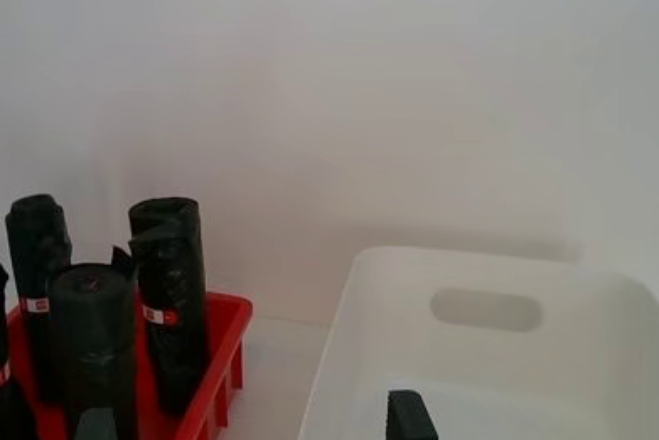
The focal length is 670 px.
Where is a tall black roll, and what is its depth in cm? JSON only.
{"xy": [166, 225], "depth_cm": 42.9}
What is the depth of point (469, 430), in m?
0.472
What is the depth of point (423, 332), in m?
0.508
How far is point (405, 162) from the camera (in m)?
0.540
